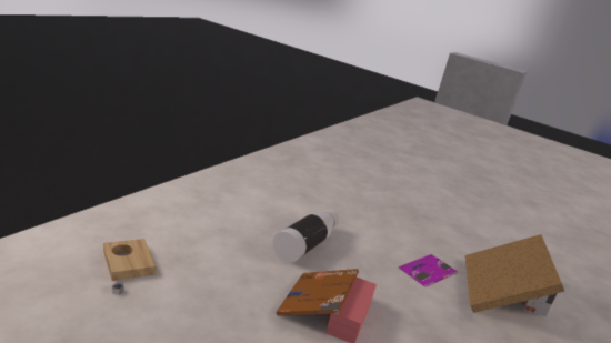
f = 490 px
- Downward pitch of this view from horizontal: 23 degrees
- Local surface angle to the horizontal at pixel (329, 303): 27 degrees
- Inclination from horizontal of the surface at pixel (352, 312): 0 degrees
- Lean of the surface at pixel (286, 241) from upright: 0 degrees
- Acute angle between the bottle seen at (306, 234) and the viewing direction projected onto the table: 28 degrees
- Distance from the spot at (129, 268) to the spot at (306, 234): 24 centimetres
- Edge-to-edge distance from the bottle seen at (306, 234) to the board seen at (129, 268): 17 centimetres
